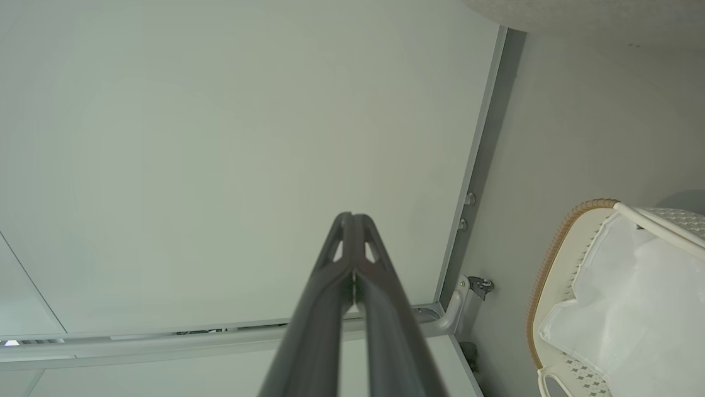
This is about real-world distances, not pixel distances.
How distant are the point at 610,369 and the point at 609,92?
1.437ft

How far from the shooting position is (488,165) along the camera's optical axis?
0.872m

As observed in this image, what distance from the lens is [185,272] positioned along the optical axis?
840mm

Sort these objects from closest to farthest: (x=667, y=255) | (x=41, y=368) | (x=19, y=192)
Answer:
1. (x=667, y=255)
2. (x=19, y=192)
3. (x=41, y=368)

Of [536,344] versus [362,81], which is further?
[362,81]

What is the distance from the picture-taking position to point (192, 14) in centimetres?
57.9

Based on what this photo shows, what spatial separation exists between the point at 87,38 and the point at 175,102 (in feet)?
0.576

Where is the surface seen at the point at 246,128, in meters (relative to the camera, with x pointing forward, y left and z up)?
(0.694, 0.236, 0.157)

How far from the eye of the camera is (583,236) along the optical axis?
426 millimetres

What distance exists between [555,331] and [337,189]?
540mm

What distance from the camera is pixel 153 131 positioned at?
654 mm

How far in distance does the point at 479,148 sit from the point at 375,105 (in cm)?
31.4

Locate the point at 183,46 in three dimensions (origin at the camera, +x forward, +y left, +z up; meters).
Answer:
(0.599, 0.325, 0.293)

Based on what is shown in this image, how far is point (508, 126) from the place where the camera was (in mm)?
789

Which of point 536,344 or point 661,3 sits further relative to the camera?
point 536,344

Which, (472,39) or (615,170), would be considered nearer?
(615,170)

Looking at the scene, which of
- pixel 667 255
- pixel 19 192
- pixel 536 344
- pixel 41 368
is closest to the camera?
pixel 667 255

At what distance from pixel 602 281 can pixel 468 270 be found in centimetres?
55.4

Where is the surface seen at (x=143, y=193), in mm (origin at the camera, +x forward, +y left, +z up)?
(712, 493, 13)

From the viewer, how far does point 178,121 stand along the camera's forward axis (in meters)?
0.657

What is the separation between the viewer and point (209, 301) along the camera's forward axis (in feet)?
2.977

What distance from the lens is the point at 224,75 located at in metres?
0.637

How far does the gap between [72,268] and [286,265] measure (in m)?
0.566
